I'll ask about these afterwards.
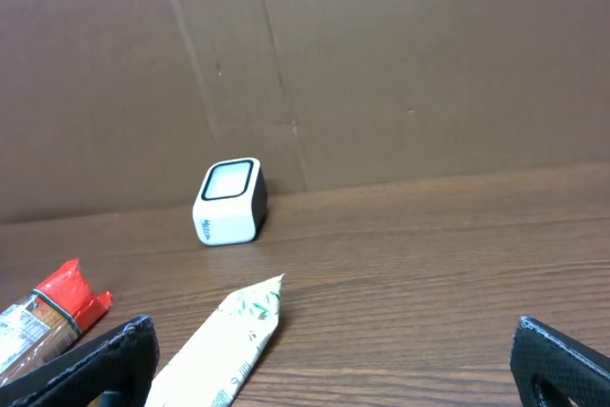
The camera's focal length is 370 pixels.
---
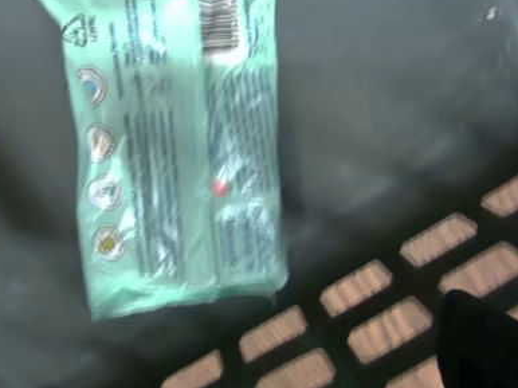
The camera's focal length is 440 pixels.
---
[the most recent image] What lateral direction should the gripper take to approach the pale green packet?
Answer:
left
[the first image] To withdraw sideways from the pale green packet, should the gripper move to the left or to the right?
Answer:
right
